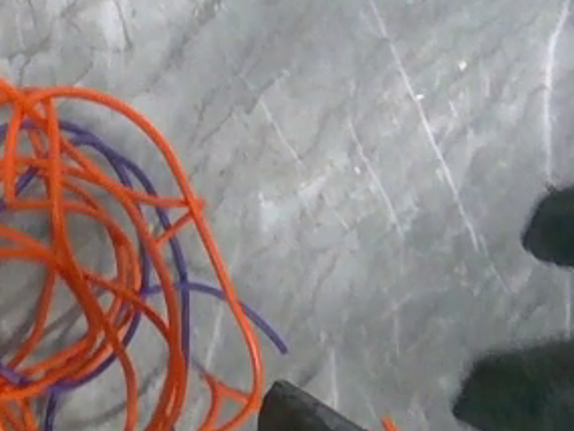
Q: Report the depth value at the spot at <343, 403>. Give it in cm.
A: 25.3
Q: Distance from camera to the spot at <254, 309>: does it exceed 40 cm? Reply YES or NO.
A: NO
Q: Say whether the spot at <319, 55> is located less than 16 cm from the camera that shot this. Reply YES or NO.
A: NO
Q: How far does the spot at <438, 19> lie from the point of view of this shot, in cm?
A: 25.9
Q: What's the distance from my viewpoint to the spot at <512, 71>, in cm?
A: 28.1
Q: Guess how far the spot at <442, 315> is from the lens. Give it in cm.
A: 27.4
